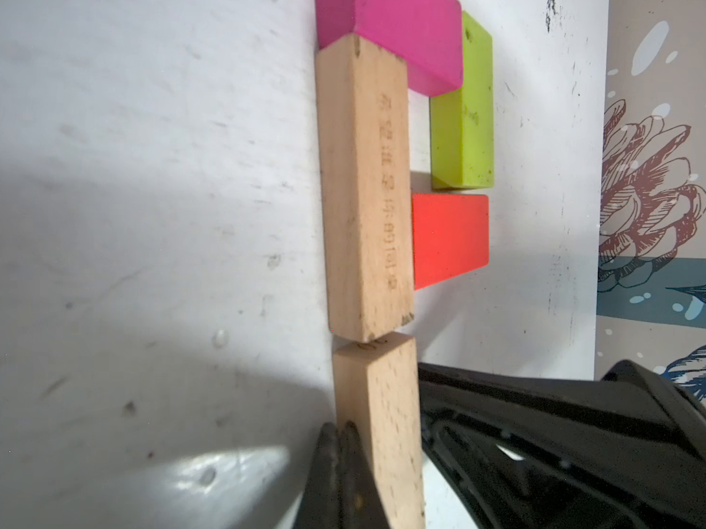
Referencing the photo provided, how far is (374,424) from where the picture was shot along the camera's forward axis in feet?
0.306

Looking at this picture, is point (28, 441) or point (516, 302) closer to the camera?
point (28, 441)

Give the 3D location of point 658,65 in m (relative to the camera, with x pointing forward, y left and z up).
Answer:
(0.466, -0.427, 0.262)

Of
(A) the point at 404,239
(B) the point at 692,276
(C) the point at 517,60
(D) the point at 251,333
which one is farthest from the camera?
(B) the point at 692,276

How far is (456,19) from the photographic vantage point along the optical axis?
11.5 centimetres

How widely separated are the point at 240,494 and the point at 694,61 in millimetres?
672

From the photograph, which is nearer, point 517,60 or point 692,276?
point 517,60

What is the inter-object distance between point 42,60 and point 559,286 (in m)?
0.356

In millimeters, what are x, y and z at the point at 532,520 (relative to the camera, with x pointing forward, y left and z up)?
(117, -62, -83)

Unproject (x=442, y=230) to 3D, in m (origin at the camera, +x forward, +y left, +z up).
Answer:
(0.116, -0.032, 0.011)

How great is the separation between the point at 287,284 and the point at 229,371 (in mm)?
24

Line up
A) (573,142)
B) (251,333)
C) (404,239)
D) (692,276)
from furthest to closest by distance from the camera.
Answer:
(692,276) > (573,142) > (404,239) > (251,333)

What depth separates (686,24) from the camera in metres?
0.447

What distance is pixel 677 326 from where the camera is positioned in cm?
45.6

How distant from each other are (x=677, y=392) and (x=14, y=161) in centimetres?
19.5

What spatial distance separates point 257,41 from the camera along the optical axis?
0.073 metres

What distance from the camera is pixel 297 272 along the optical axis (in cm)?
8.7

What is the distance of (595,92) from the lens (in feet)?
1.353

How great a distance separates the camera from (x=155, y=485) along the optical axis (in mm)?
64

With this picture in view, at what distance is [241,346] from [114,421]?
0.087 feet

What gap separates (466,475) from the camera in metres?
0.112

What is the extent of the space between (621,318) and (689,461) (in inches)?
19.96

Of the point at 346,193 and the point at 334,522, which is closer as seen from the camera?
the point at 334,522
